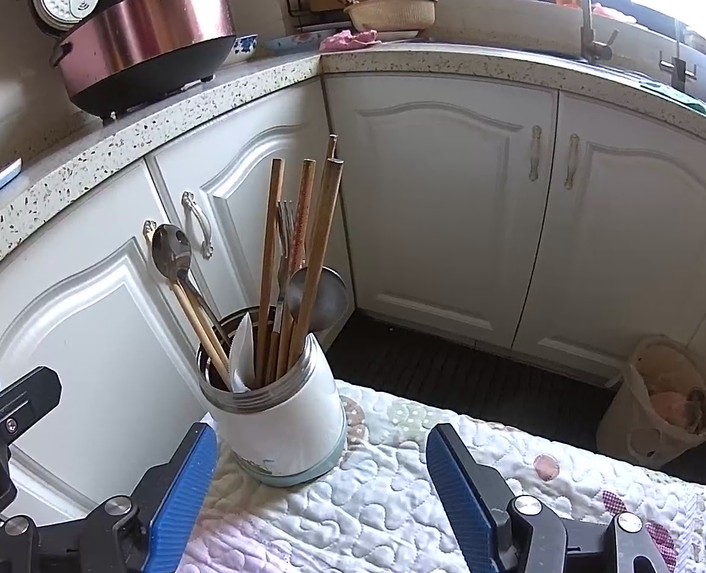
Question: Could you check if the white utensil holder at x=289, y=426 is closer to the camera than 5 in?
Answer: No.

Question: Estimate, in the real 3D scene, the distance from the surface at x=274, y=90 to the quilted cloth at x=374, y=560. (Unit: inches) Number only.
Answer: 26.1

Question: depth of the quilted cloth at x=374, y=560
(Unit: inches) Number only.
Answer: 9.0

